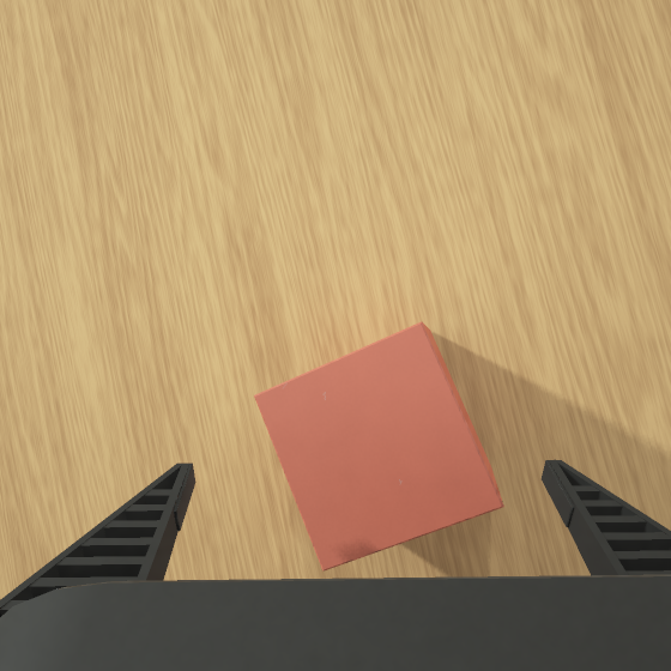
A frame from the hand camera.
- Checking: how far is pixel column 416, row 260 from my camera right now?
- 18.7 cm
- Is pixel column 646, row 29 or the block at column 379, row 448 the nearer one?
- the block at column 379, row 448
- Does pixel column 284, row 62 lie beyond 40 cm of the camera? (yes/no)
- no
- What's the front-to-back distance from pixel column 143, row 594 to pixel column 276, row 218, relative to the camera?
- 13.1 cm
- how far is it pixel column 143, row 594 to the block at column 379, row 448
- 7.8 cm
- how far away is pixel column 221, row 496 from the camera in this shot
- 20.1 cm
